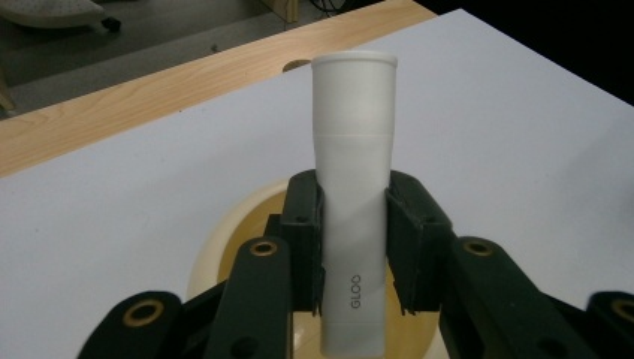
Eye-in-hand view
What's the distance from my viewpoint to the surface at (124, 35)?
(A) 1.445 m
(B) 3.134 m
(A)
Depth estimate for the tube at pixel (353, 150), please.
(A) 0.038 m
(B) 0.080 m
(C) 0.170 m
(B)
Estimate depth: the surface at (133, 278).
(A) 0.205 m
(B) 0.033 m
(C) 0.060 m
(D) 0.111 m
(A)
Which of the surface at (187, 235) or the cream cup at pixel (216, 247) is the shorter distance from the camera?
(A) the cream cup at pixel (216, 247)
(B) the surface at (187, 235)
(A)
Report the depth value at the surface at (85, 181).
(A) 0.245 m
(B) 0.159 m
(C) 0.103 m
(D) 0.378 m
(A)
